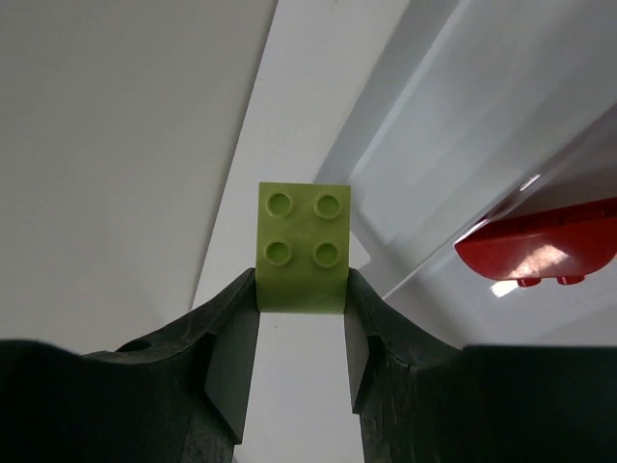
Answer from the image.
Q: To get to the adjoining red plastic brick @ column 566, row 243, must the green studded plastic brick @ column 303, row 222 move right or left in the picture?
A: right
Q: Does the green studded plastic brick @ column 303, row 222 come in wider than 5.7 cm? (yes/no)
A: no
